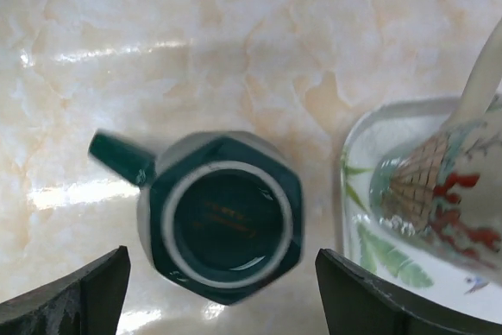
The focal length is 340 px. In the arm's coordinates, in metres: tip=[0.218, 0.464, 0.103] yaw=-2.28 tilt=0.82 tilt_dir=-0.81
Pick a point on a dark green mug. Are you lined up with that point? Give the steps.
Dark green mug: pixel (221, 199)
Going straight down, the gripper lands at: (223, 255)
Error right in the picture ≈ -0.003 m
Error up in the picture ≈ 0.025 m
Picture right, in the arm's axes = (cos(yaw), sin(yaw)) = (cos(-2.28), sin(-2.28)) = (-0.651, -0.759)
Picture up, in the arm's axes = (-sin(yaw), cos(yaw)) = (0.759, -0.651)
Move = error right × picture right + error up × picture up = -0.003 × (-0.651, -0.759) + 0.025 × (0.759, -0.651) = (0.021, -0.014) m
Goal = tip + move = (0.218, 0.464) + (0.021, -0.014) = (0.239, 0.450) m
Length of the move = √(0.021² + (-0.014)²) = 0.025 m
Lined up (within 0.02 m)? 0.025 ≥ 0.02, so no
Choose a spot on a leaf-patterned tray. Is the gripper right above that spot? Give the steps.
Leaf-patterned tray: pixel (396, 124)
Going straight down, the gripper lands at: (223, 255)
Error right in the picture ≈ 0.128 m
Error up in the picture ≈ 0.075 m
Picture right, in the arm's axes = (cos(yaw), sin(yaw)) = (cos(-2.28), sin(-2.28)) = (-0.651, -0.759)
Picture up, in the arm's axes = (-sin(yaw), cos(yaw)) = (0.759, -0.651)
Move = error right × picture right + error up × picture up = 0.128 × (-0.651, -0.759) + 0.075 × (0.759, -0.651) = (-0.026, -0.146) m
Goal = tip + move = (0.218, 0.464) + (-0.026, -0.146) = (0.192, 0.318) m
Length of the move = √((-0.026)² + (-0.146)²) = 0.148 m
Lined up (within 0.02 m)? 0.148 ≥ 0.02, so no
